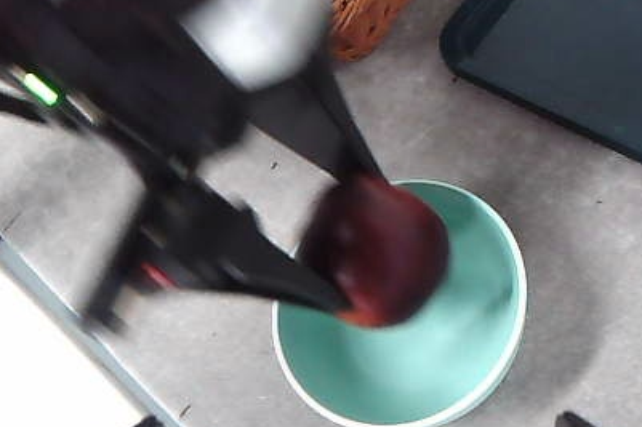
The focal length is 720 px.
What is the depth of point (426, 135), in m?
0.416
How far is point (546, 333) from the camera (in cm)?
34.5
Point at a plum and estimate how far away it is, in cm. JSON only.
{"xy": [385, 250], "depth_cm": 26.0}
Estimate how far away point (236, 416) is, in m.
0.390
